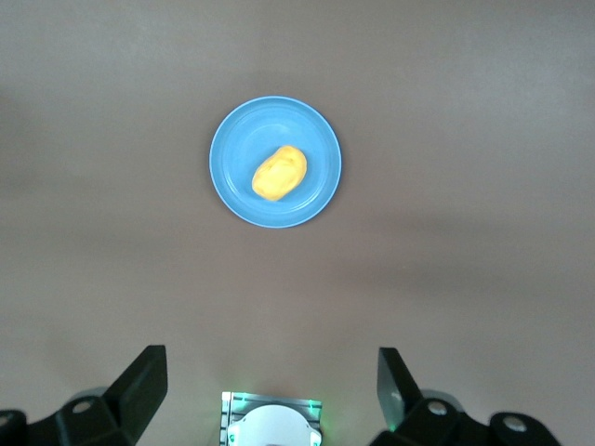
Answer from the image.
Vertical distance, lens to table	22 inches
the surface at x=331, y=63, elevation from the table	0 inches
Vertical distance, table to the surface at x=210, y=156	1 inch
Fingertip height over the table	17 inches
